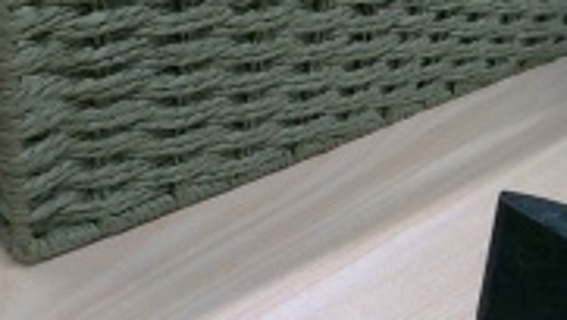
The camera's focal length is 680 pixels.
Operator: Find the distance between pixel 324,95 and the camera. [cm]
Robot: 26.9 centimeters
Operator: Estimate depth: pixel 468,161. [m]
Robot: 0.302 meters
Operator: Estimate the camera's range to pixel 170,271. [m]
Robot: 0.226 meters
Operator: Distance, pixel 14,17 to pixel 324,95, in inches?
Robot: 5.2 inches
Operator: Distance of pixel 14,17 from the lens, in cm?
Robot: 17.0 centimeters
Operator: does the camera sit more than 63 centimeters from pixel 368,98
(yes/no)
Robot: No
